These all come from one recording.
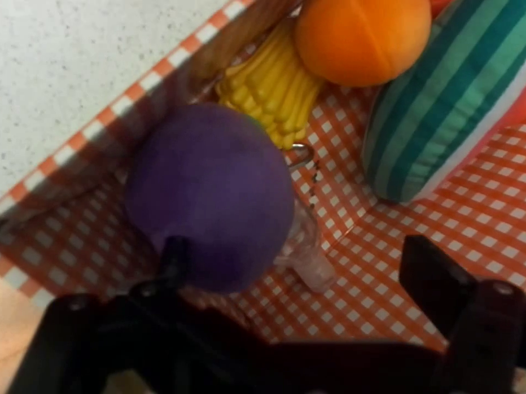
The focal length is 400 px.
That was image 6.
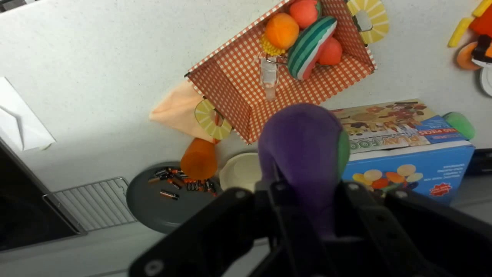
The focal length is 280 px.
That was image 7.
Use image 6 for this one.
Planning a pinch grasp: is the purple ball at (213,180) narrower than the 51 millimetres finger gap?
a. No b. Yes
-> a
